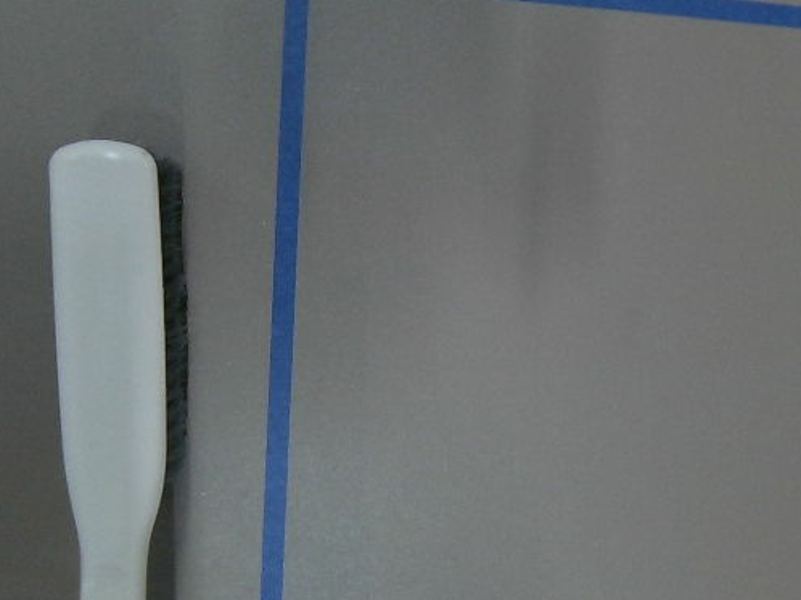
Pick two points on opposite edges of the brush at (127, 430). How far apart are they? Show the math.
Physical span ≈ 5.4 cm
Edge pixels: (62, 433), (186, 428)
Span in the image = √((186 - 62)² + (433 - 428)²) = 124 px
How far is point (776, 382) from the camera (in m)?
0.353
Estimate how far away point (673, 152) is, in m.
0.337
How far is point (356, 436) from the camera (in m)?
0.338
